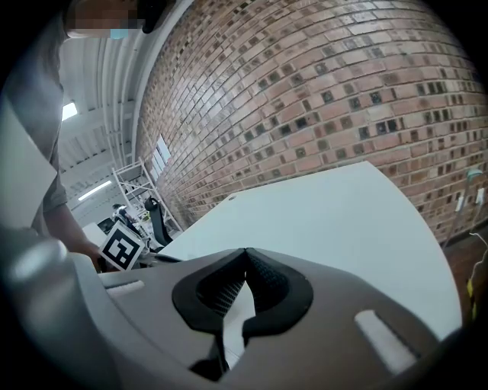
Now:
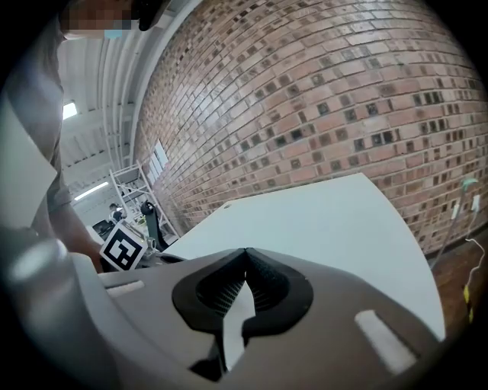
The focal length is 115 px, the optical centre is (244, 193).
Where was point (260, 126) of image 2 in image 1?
[264, 116]
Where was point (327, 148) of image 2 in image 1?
[332, 136]
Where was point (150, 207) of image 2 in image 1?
[154, 203]
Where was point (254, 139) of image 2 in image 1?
[258, 129]
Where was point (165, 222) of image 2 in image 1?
[169, 217]
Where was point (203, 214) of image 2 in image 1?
[207, 208]
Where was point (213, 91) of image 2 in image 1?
[215, 83]
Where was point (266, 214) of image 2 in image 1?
[272, 203]
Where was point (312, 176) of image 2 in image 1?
[317, 165]
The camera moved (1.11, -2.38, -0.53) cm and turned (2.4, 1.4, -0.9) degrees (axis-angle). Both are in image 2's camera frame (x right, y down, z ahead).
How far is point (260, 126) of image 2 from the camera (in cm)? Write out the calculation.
Match in image 1: (264, 116)
Lens distortion: too large to triangulate
Depth by eye ≈ 50.6 cm
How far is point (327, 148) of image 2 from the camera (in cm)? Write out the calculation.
Match in image 1: (332, 136)
Lens distortion: too large to triangulate
Depth by eye ≈ 39.8 cm
